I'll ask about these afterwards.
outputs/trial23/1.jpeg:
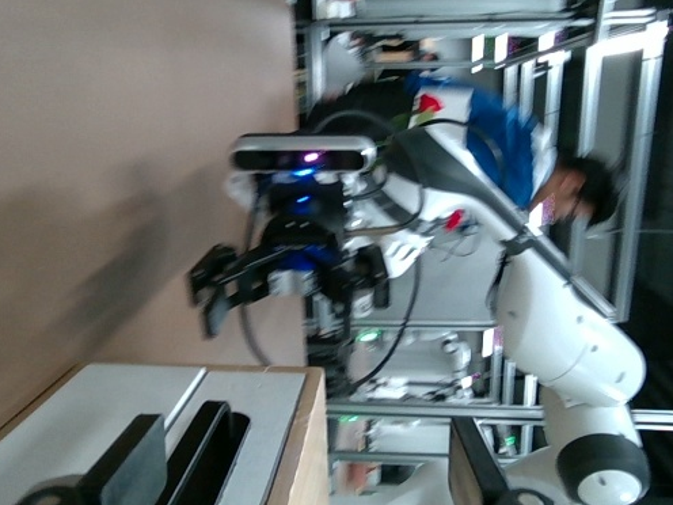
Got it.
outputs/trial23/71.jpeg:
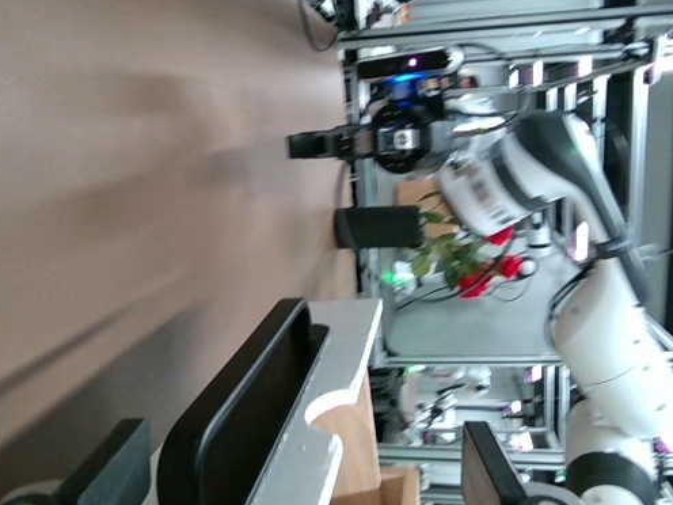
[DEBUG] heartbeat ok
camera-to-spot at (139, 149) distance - 41.1 cm
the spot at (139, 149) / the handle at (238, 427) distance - 26.9 cm
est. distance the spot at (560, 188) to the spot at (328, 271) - 65.0 cm
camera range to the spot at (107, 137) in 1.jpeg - 48.2 cm
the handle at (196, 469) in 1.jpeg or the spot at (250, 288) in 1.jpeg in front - The handle at (196, 469) in 1.jpeg
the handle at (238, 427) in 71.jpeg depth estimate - 22.1 cm
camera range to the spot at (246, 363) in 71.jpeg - 23.0 cm
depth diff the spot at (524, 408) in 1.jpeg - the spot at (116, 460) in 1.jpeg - 138.8 cm
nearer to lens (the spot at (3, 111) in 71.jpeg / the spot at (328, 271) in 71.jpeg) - The spot at (3, 111) in 71.jpeg
